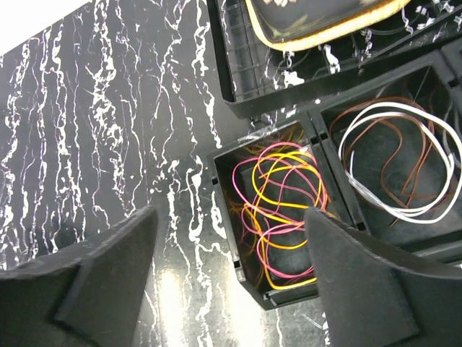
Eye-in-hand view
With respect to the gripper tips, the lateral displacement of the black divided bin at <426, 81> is 0.182 m right.
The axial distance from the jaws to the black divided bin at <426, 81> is 0.155 m.
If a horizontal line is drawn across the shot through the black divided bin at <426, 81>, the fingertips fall below it.
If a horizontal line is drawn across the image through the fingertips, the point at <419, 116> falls above it.
